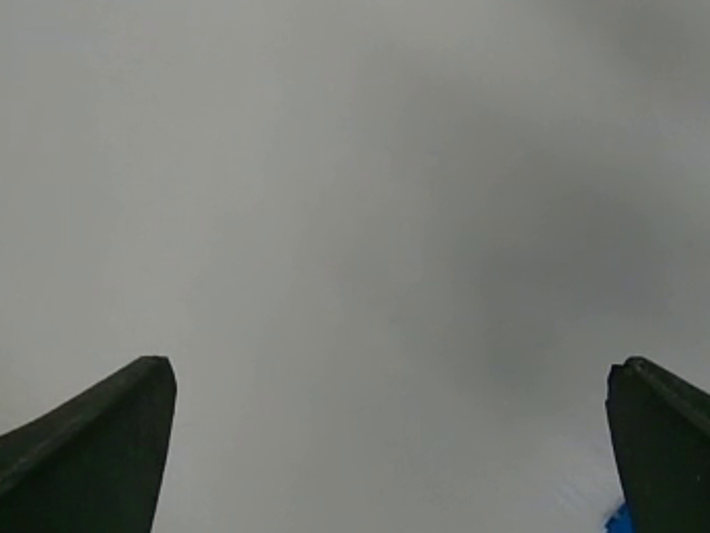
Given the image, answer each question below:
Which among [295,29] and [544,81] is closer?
[544,81]

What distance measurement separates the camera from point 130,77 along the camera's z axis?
0.382 m

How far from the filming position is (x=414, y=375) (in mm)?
325

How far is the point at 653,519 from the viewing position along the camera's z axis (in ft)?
0.405

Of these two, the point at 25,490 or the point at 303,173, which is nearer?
the point at 25,490

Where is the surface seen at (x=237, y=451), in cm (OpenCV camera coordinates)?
(-5.3, 8.5, 37.7)

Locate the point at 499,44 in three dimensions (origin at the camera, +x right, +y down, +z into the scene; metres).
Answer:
(0.052, -0.081, 0.291)

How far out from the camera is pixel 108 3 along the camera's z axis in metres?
0.384

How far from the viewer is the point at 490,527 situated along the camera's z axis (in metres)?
0.316

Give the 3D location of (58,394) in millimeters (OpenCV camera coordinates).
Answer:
(-155, 67, 434)

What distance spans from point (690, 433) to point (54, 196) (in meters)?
0.373

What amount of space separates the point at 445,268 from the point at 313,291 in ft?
0.204

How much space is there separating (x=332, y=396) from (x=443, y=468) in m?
0.057

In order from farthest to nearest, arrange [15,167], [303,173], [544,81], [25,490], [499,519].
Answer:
[15,167]
[303,173]
[499,519]
[544,81]
[25,490]

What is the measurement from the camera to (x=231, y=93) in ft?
1.161

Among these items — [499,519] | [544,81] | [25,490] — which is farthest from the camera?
[499,519]

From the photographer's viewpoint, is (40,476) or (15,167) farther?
(15,167)

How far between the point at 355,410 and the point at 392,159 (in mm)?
106

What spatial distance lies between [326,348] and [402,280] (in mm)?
48

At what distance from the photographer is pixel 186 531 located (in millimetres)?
400

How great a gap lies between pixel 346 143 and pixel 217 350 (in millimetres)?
117

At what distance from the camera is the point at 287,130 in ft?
1.121

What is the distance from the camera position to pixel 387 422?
0.334 meters
